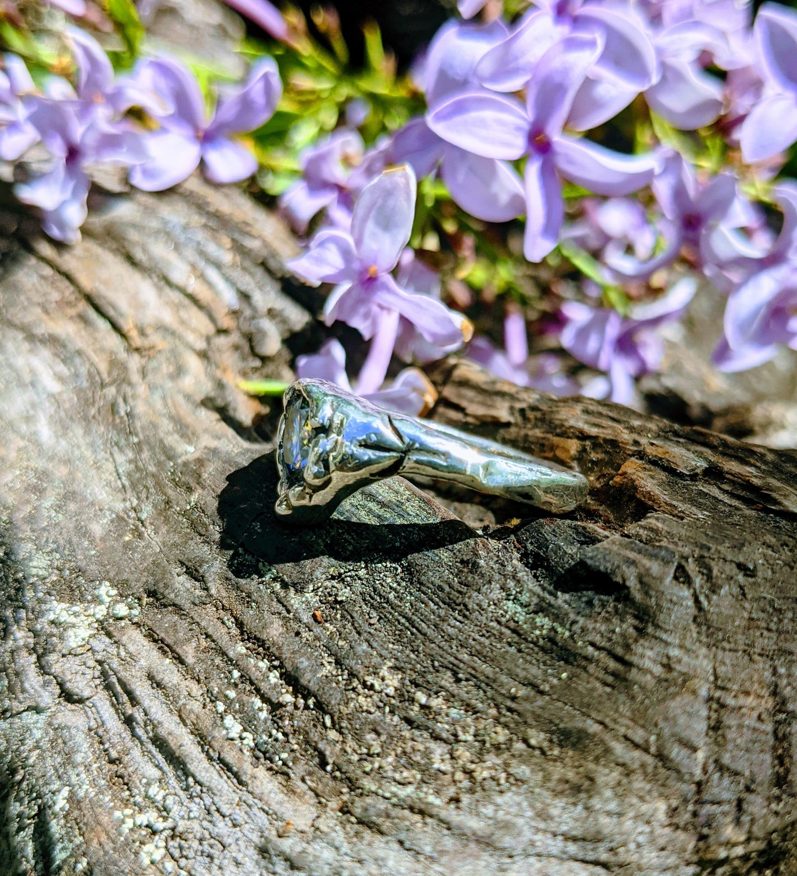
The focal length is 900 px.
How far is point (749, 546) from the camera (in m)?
0.07
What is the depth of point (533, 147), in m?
0.08
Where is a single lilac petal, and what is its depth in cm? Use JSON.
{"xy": [542, 208], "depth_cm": 7.8}
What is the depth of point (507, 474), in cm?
7.4
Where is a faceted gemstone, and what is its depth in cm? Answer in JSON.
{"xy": [296, 439], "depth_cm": 7.4}
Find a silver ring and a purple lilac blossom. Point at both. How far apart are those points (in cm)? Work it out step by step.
Silver ring: at (389, 448), depth: about 7.3 cm
Purple lilac blossom: at (543, 141), depth: about 7.8 cm
Gap in the image plane: about 3.0 cm
Depth gap = 7.8 - 7.3 = 0.5 cm
Straight-line distance = sqrt(gap in the image plane^2 + depth gap^2) = sqrt(3.0^2 + 0.5^2) = 3.0 cm
